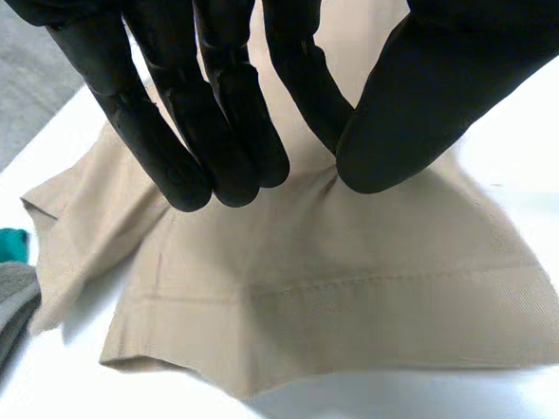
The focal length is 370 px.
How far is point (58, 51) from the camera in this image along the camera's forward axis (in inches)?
27.03

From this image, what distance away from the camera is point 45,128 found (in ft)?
2.27

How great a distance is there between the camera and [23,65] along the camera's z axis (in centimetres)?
65.6

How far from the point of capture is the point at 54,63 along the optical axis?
27.08 inches

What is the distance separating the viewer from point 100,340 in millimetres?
280

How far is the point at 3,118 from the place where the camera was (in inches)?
25.85

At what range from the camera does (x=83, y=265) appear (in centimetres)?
30.4
